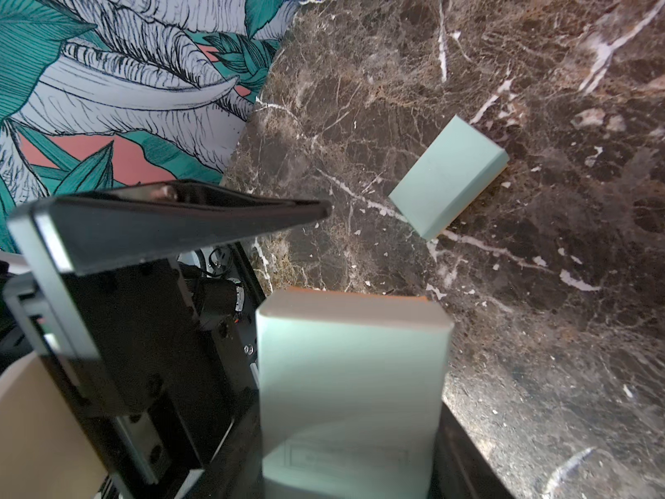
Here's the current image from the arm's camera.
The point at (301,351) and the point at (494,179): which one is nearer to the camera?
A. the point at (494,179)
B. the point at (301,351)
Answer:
B. the point at (301,351)
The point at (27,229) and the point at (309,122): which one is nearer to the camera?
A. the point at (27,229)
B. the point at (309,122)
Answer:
A. the point at (27,229)
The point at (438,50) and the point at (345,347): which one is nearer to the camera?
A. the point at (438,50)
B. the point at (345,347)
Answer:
B. the point at (345,347)
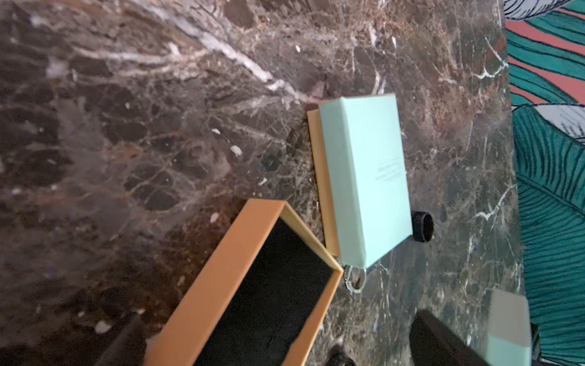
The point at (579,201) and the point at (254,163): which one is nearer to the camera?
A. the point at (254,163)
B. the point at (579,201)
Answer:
A. the point at (254,163)
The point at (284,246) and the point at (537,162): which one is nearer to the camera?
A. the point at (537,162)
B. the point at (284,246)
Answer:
B. the point at (284,246)
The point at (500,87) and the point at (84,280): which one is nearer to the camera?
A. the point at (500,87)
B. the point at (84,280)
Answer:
B. the point at (84,280)
